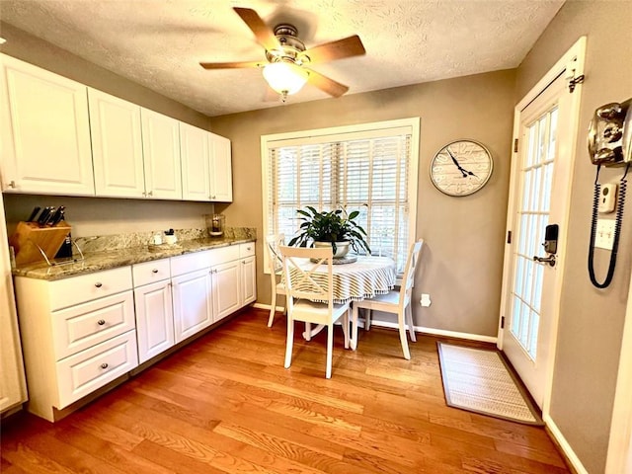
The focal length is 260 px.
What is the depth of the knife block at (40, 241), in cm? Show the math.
Endpoints: (10, 237), (66, 237)
True span: about 35.1 cm
Span in the image = 66 - 10 = 56 px
Depth = focal length * true span / span in the image = 260 * 35.1 / 56 = 163.0 cm
